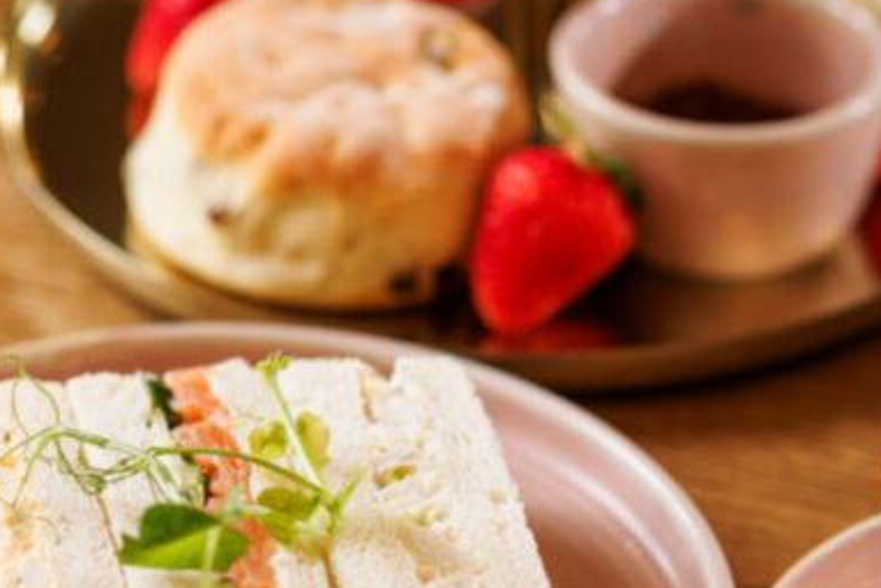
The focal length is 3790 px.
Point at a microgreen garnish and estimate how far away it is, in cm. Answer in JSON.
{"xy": [185, 487], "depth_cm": 74.6}
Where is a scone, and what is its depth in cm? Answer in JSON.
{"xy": [324, 141], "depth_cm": 87.0}
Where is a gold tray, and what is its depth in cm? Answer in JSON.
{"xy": [610, 323], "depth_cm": 89.1}
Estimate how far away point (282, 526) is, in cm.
73.5
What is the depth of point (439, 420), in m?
0.782
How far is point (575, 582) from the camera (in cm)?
80.4
